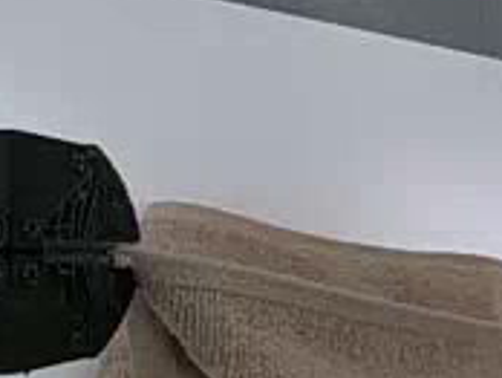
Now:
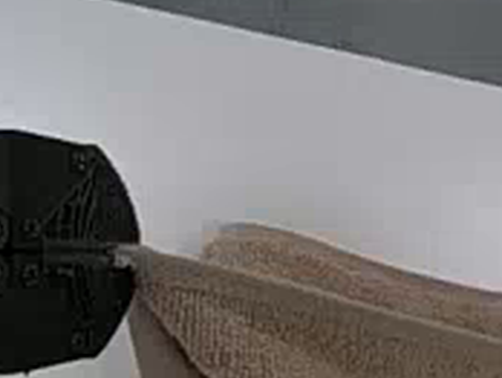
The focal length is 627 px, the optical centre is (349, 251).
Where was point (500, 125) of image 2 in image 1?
[399, 69]
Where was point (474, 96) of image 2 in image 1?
[375, 44]
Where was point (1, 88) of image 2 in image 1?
out of view
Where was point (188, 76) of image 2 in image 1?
[100, 26]
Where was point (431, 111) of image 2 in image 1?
[334, 57]
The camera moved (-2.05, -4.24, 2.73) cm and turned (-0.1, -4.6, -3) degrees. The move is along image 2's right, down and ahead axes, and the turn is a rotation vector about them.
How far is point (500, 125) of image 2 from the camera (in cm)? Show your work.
Same point in image 1: (399, 69)
Lens distortion: small
Without the rotation = (399, 69) rotated by (0.1, 4.6, 3) degrees = (460, 70)
Shift in y = 70 - 125 = -55 px
Pixels from centre = 70 - 251 = -181 px
Depth = (focal length · move down - pixels from centre · move ahead) / shift = (627 · (-4.24) - (-181) · 2.73) / (-55) = (-2658.48 - (-494.13)) / (-55) = -2164.35 / (-55) = 39.4 cm
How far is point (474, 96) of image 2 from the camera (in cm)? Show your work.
Same point in image 1: (375, 44)
Lens distortion: small
Without the rotation = (375, 44) rotated by (0.1, 4.6, 3) degrees = (437, 44)
Shift in y = 44 - 96 = -52 px
Pixels from centre = 44 - 251 = -207 px
Depth = (focal length · move down - pixels from centre · move ahead) / shift = (627 · (-4.24) - (-207) · 2.73) / (-52) = (-2658.48 - (-565.11)) / (-52) = -2093.37 / (-52) = 40.3 cm
